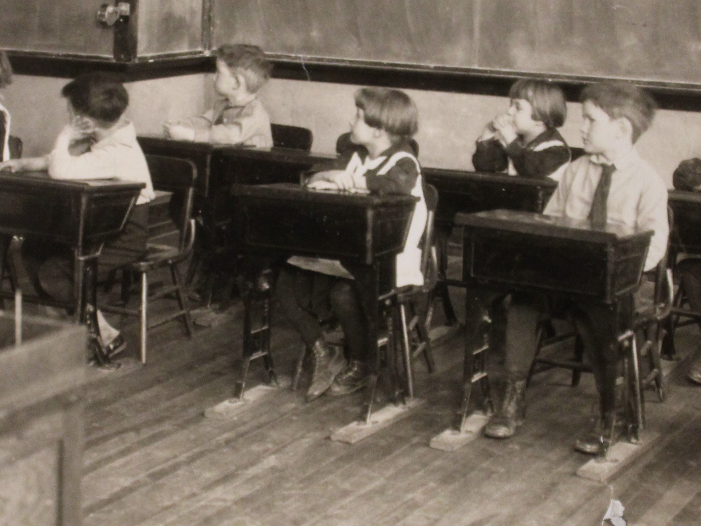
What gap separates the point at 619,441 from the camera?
5239mm

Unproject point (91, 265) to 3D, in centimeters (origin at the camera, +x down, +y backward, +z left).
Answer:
(1, -571, 88)

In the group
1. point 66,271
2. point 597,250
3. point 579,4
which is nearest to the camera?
point 597,250

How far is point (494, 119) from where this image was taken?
24.4 ft

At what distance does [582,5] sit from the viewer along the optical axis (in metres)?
7.69

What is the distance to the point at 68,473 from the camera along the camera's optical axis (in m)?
2.33

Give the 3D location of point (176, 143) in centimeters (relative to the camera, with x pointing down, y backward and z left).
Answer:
(-46, -646, 67)

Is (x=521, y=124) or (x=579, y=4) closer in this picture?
(x=521, y=124)

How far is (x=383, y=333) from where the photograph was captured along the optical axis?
5.45 meters

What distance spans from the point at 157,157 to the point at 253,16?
229 centimetres

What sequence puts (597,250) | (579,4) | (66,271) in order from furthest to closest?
(579,4)
(66,271)
(597,250)

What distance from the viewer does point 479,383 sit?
18.0 feet

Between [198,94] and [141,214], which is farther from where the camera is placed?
[198,94]

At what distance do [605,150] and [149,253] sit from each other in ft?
5.72

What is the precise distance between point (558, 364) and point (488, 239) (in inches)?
22.6

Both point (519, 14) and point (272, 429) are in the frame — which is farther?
point (519, 14)

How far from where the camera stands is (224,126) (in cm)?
681

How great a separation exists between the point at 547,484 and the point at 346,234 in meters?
1.00

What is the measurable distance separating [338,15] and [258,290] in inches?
116

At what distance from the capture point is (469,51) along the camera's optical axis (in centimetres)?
798

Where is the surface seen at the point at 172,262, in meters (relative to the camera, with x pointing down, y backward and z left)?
(0.00, -6.13, 0.65)

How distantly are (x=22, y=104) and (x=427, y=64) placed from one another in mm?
1960

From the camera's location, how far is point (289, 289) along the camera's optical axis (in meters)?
5.64
